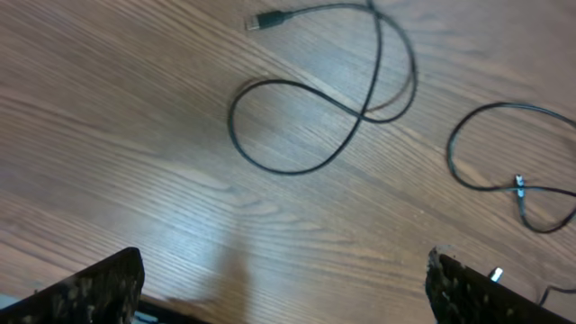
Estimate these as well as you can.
[request] How far away from the viewer does the spot at pixel 285,281 sit?
[reply] 406 millimetres
[request] Give me the direct distance from the spot at pixel 398,117 to the spot at pixel 382,167.
[reply] 65 millimetres
[request] From the camera, how far is the spot at pixel 62,217?
[reply] 348 millimetres
[request] Is the spot at pixel 170,68 less than 130 millimetres out from the lens? (yes/no)
[reply] no
[request] Estimate the camera's range to the spot at pixel 398,117.
[reply] 351 millimetres
[request] What's the distance from my viewpoint to the spot at pixel 382,167?
[reply] 369 millimetres
[request] I'm trying to figure out if the spot at pixel 115,57 or the spot at pixel 328,299 is closer to the camera. Which?
[reply] the spot at pixel 115,57
